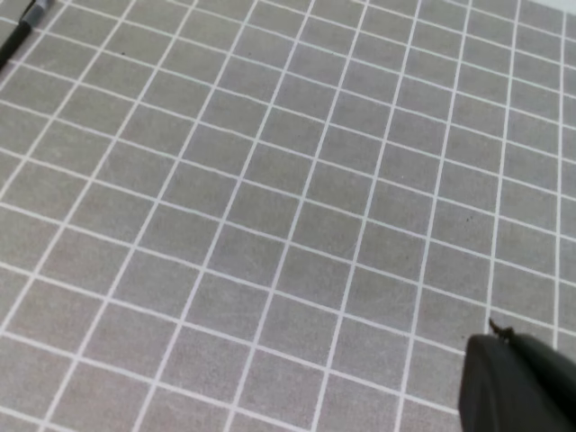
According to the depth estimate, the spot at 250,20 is 19in from the camera.
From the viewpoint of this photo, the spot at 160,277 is 14in away.
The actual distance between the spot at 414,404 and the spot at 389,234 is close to 5in.
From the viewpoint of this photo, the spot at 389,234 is 16in away.
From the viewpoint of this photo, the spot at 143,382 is 13in away.
